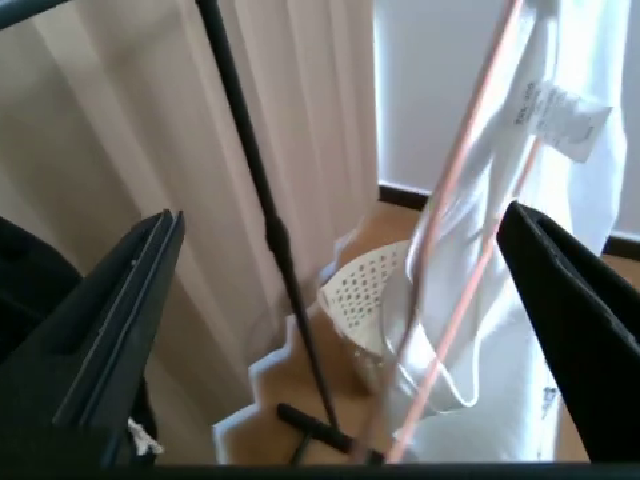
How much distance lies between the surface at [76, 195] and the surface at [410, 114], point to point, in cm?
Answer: roughly 103.1 centimetres
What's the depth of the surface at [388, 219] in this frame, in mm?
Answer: Estimated at 1623 millimetres.
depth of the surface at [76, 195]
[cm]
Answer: Close to 64.9 centimetres.
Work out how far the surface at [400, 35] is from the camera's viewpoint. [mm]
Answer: Depth: 1215 millimetres.
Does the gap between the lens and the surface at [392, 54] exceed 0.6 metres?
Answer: Yes
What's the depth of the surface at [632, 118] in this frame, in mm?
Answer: I'd estimate 1097 millimetres.
